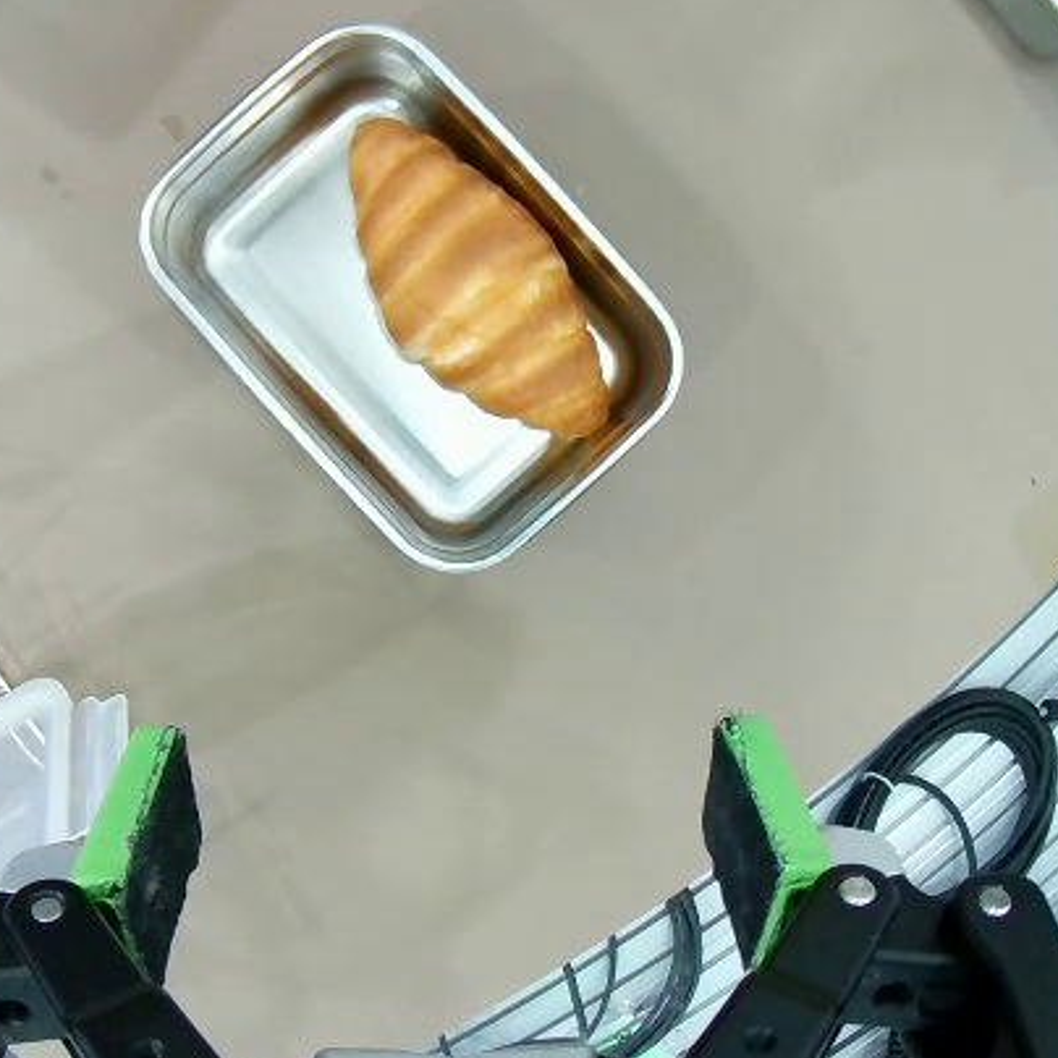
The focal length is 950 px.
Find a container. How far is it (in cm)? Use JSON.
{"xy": [250, 223], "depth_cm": 37.7}
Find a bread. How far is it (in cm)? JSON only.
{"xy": [470, 281], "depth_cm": 33.5}
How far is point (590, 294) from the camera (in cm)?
35.8
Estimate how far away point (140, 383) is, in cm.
38.4
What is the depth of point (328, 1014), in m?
0.412
